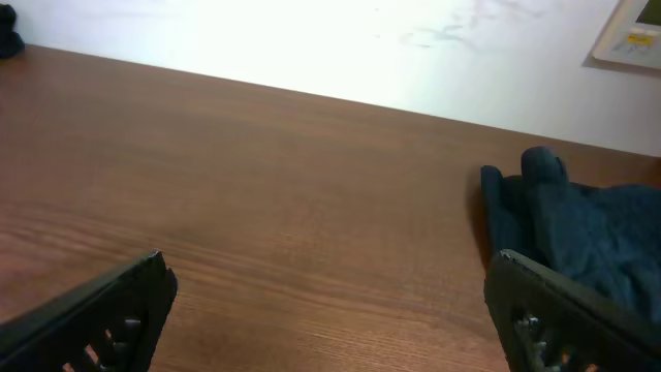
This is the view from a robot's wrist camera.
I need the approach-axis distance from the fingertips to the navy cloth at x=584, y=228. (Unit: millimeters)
183 mm.
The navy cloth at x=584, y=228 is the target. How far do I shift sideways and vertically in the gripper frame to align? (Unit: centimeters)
Right by 22.8 cm, down by 8.8 cm.
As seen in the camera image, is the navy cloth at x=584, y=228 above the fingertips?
Yes.
